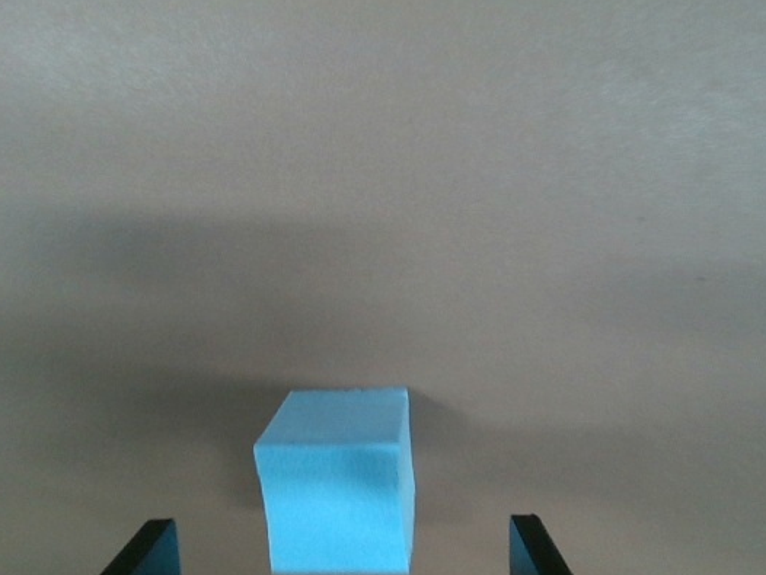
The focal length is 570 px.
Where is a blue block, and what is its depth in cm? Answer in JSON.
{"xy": [335, 468], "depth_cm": 21.3}
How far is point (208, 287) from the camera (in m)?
0.270
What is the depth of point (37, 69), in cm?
25.2
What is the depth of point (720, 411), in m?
0.261
